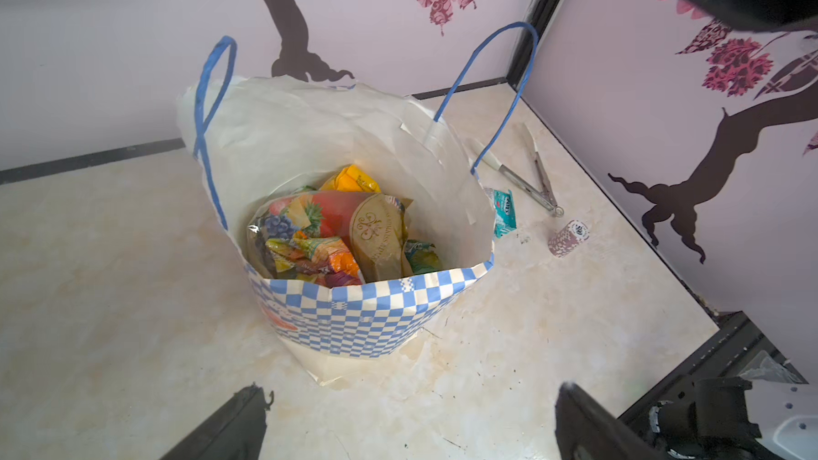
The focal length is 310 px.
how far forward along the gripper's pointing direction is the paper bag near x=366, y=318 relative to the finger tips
138 mm.
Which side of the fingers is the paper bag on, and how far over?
Left 32 mm.
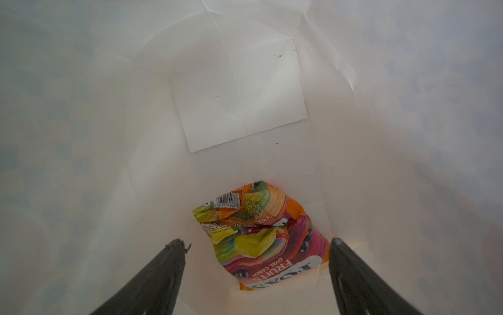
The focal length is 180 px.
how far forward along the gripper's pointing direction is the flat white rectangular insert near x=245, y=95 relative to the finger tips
150 mm.
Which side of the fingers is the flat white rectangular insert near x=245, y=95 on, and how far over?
Left 10 mm.
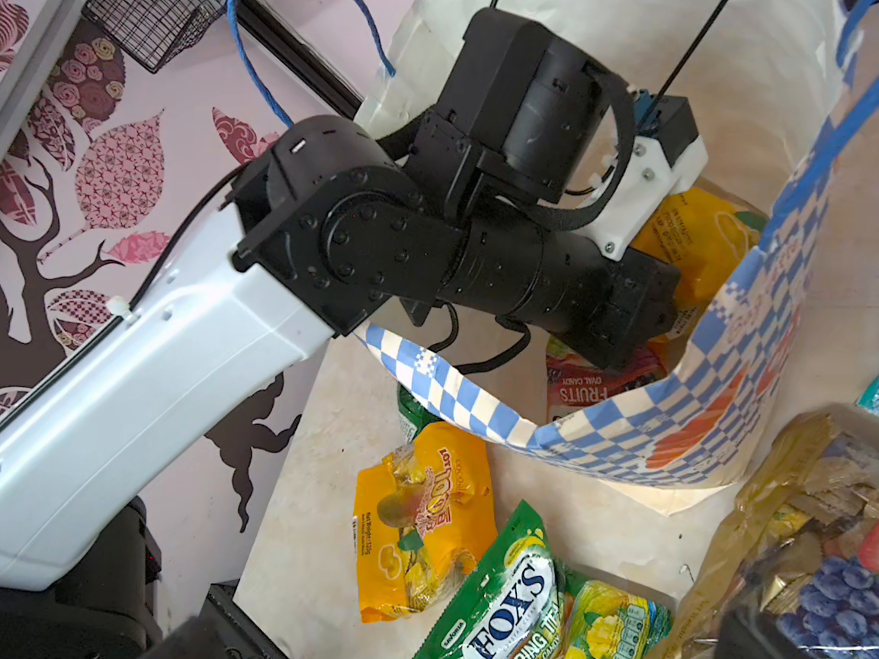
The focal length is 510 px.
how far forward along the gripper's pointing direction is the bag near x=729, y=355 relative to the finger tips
126 mm.
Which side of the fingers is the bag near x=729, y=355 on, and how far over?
Right 105 mm.
